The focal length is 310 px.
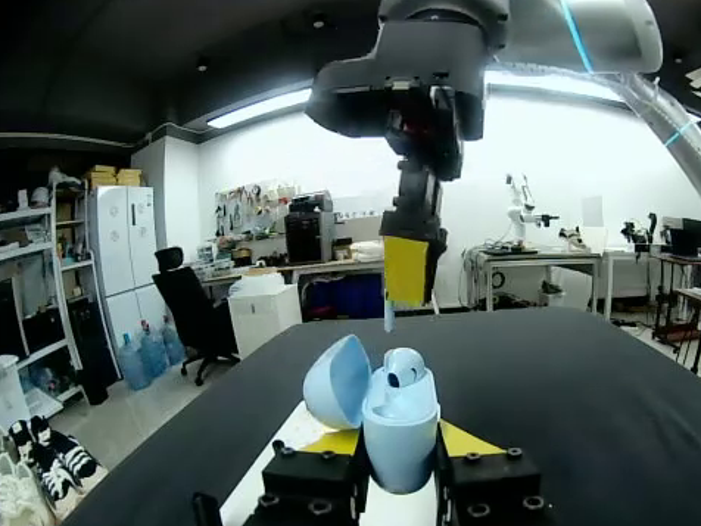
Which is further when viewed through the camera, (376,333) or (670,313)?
(670,313)

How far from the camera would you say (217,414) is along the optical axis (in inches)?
13.11

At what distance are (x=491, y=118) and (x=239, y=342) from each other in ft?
10.276

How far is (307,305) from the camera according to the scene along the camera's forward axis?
290.8 centimetres

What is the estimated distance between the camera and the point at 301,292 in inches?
114.99

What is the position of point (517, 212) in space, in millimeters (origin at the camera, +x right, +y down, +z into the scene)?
(1439, -483, 2434)

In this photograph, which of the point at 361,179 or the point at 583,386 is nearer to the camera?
the point at 583,386

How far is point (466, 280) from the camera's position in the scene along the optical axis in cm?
287.4

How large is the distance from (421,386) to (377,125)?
5.93 inches

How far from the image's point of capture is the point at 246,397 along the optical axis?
376 millimetres

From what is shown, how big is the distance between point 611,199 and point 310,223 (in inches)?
122.18

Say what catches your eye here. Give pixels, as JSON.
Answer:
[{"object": "case", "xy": [399, 422]}]

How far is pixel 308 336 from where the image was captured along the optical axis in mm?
622

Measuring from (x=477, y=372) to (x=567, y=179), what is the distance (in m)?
3.130

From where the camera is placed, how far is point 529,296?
2814mm

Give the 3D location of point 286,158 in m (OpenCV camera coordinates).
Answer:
(-0.753, -1.190, 3.360)

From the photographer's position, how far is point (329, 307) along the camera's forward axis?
2.865m

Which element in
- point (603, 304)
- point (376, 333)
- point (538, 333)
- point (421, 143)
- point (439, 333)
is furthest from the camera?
point (603, 304)
